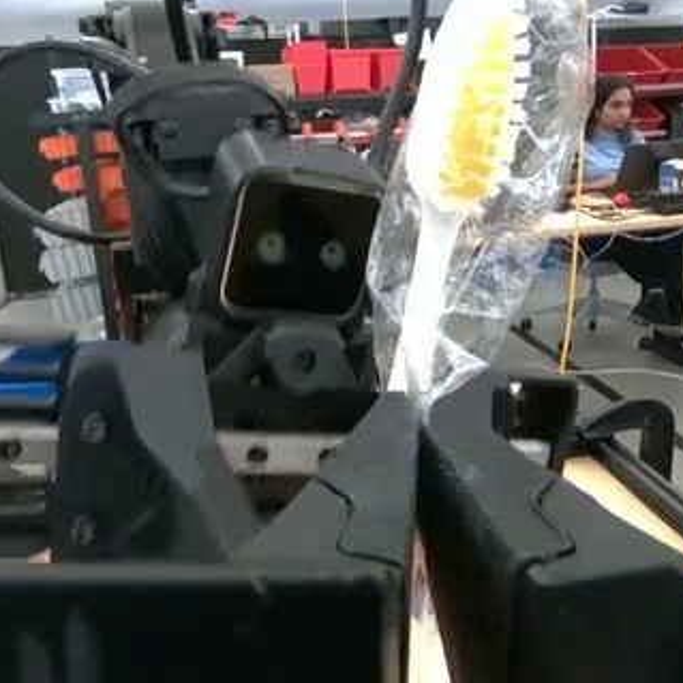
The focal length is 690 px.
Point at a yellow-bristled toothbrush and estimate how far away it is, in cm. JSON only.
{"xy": [467, 116], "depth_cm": 9.9}
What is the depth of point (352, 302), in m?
0.214
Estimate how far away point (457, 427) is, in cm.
9.0
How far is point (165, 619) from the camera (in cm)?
3.5
